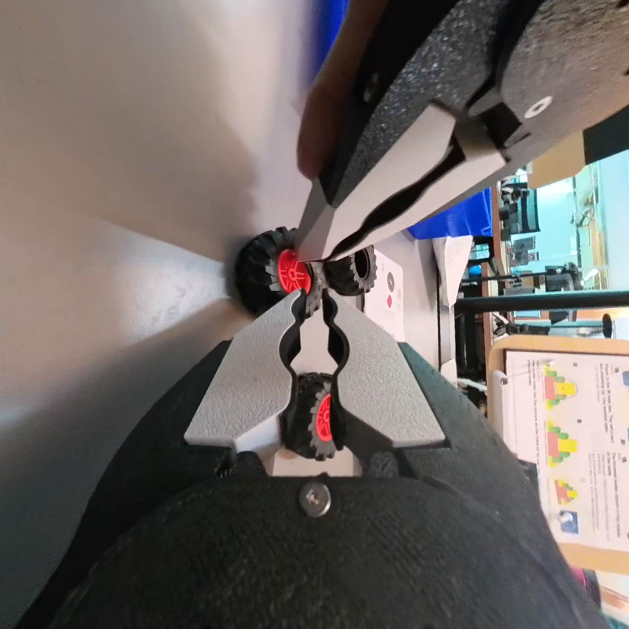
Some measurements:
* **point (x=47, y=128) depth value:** 3.6 in
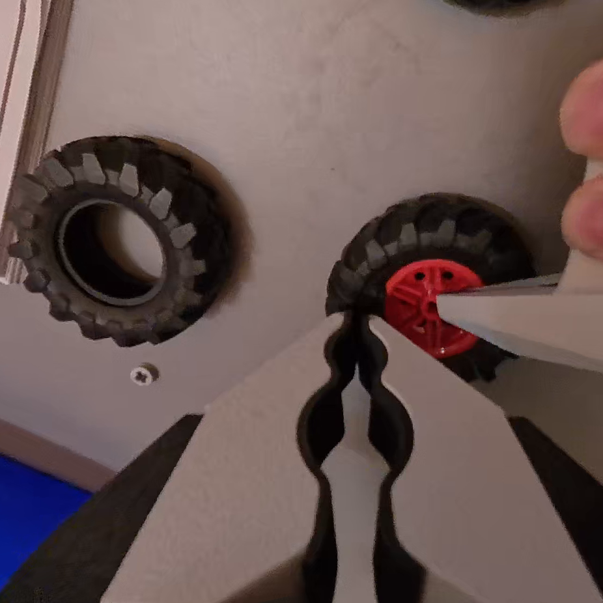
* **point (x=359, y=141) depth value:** 6.0 in
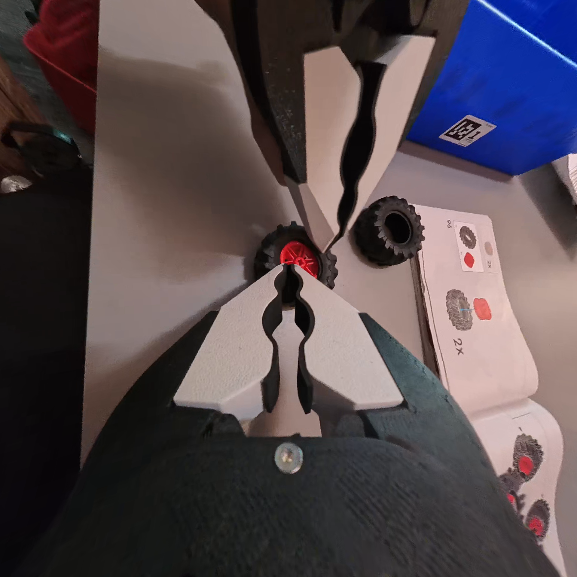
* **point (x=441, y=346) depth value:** 8.3 in
